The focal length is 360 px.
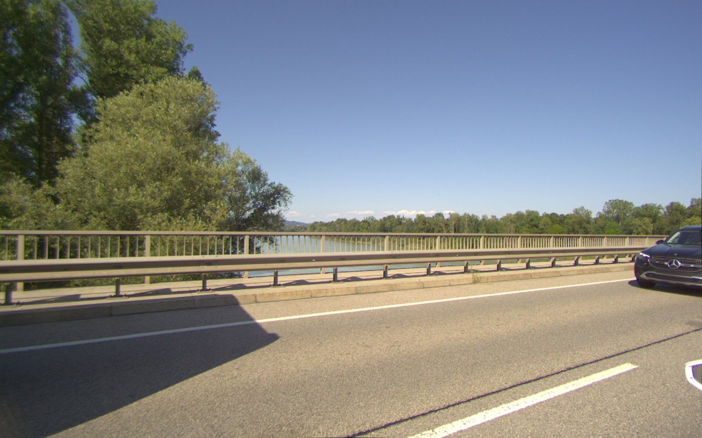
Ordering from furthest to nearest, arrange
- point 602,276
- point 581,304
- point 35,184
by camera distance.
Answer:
point 602,276 → point 581,304 → point 35,184

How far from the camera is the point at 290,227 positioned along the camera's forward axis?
8.52m

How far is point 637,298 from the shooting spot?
7.46 metres

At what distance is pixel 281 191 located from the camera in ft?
45.0

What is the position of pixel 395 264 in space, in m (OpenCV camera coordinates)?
(1.18, 1.16, 10.19)

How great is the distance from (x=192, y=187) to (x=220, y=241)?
183 centimetres

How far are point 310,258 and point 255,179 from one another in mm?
6934

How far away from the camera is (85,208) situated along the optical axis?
9.17 metres

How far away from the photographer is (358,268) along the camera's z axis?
359 inches

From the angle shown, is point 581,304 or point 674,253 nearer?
point 581,304

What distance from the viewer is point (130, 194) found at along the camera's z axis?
8064 mm

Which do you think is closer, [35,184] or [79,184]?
[35,184]

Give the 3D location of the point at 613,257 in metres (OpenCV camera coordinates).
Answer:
(9.97, 1.32, 13.82)

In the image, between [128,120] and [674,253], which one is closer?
[674,253]

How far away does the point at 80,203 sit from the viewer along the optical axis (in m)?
8.63

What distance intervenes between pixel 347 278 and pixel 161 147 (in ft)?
17.3

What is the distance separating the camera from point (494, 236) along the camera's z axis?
12.2 m

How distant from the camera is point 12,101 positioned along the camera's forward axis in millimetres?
3443

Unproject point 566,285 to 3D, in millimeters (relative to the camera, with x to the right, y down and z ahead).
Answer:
(5116, 1490, 8673)

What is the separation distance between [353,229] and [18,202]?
6.78m

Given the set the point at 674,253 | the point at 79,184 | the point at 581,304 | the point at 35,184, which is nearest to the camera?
the point at 35,184

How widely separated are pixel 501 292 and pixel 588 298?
165 centimetres

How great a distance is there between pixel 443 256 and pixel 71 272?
7.37 m
